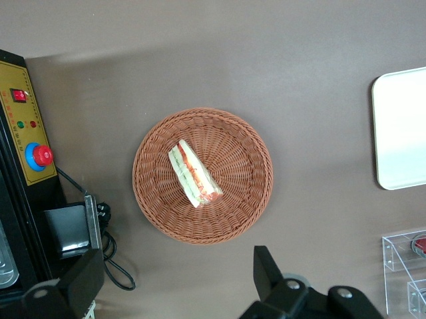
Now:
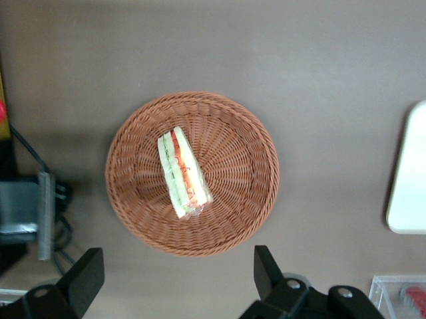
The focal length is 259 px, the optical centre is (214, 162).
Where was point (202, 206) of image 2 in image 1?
[210, 195]
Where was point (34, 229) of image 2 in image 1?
[87, 243]
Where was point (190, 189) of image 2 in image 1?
[199, 184]
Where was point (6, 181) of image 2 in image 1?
[61, 208]
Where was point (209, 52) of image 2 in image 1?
[194, 76]
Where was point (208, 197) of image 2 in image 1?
[216, 189]
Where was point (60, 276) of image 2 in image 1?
[112, 282]
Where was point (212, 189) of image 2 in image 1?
[220, 185]
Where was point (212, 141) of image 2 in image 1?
[212, 145]
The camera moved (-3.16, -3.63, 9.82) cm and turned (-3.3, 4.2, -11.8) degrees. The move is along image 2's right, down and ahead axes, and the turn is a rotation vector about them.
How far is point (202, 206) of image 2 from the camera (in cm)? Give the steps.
In image 1: (210, 195)
Lens distortion: small
Without the rotation = (210, 195) rotated by (3.3, -4.2, 11.8) degrees = (186, 177)
Parallax in y = 177 - 206 = -29 px
Pixels from centre = 177 - 162 = 15 px
Depth = (focal length · move down - pixels from centre · move ahead) / parallax = (259 · (-3.63) - 15 · 9.82) / (-29) = (-940.17 - 147.3) / (-29) = -1087.47 / (-29) = 37.5 cm
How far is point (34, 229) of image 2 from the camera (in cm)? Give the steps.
In image 1: (87, 243)
Lens distortion: small
Without the rotation = (87, 243) rotated by (3.3, -4.2, 11.8) degrees = (52, 200)
Parallax in y = 200 - 229 = -29 px
Pixels from centre = 200 - 162 = 38 px
Depth = (focal length · move down - pixels from centre · move ahead) / parallax = (259 · (-3.63) - 38 · 9.82) / (-29) = (-940.17 - 373.16) / (-29) = -1313.33 / (-29) = 45.3 cm
